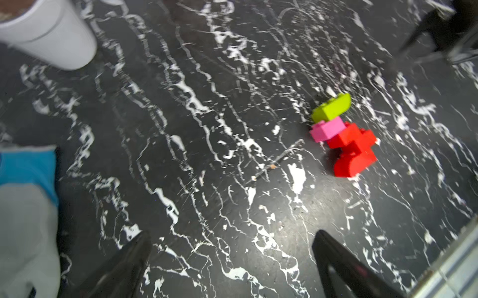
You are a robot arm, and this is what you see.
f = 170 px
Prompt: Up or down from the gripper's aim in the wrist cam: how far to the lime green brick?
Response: 2.6 centimetres up

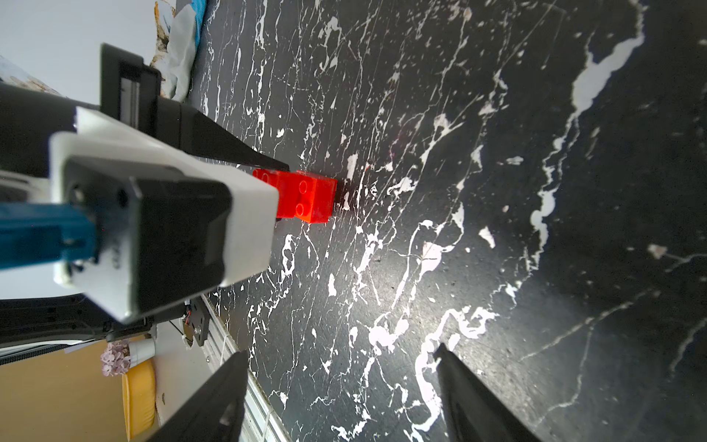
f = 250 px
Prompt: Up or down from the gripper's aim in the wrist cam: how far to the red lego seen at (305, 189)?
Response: 2.7 centimetres up

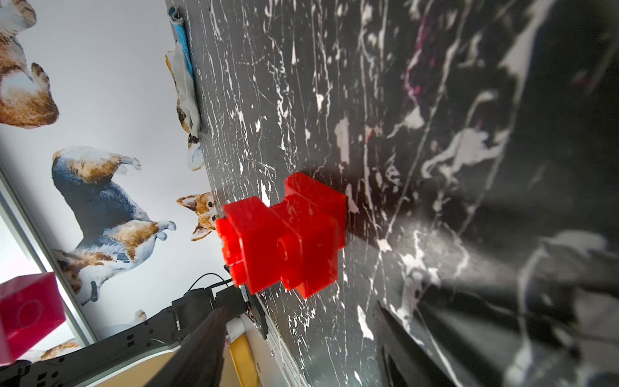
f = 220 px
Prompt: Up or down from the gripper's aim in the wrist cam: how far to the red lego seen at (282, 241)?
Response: 3.0 centimetres up

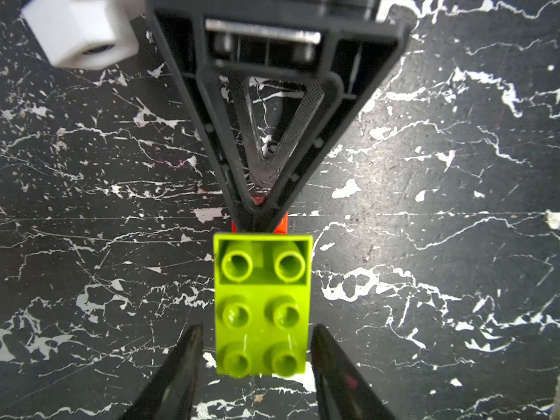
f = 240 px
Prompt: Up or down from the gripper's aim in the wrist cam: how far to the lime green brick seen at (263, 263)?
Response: 3.6 centimetres up

